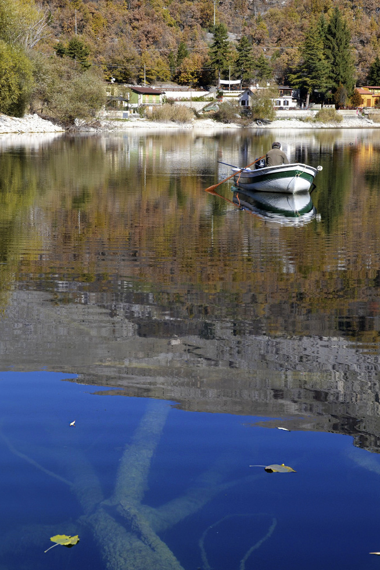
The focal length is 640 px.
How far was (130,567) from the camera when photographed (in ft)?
10.5

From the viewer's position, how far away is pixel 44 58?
6791 cm

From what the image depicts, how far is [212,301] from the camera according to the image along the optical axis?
8.24 metres

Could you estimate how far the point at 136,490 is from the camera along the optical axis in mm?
3840

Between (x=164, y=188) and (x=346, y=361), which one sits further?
(x=164, y=188)

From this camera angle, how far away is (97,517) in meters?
3.59

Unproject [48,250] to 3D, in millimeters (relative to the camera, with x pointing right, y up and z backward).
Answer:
(-2550, 618, -11594)

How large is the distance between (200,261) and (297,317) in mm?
3577

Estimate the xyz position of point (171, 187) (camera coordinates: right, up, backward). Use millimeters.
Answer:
(-665, 3438, -22682)

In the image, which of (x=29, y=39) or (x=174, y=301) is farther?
(x=29, y=39)

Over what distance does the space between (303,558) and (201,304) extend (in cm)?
497

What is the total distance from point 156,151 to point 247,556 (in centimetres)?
4213

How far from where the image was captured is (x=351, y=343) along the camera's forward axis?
6.65 meters

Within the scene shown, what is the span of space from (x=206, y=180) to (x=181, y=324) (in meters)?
19.1

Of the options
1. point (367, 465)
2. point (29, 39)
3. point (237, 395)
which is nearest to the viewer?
point (367, 465)

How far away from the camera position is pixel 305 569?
319 centimetres

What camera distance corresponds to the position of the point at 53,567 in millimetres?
3185

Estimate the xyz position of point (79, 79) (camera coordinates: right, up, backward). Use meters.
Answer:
(-11.68, 21.70, -68.02)

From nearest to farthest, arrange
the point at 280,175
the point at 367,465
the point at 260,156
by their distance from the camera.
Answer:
the point at 367,465, the point at 280,175, the point at 260,156

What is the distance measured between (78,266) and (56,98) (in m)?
57.7

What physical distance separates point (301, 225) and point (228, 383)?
1042 cm

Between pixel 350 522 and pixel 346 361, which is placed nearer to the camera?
pixel 350 522

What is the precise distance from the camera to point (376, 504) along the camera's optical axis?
372 centimetres
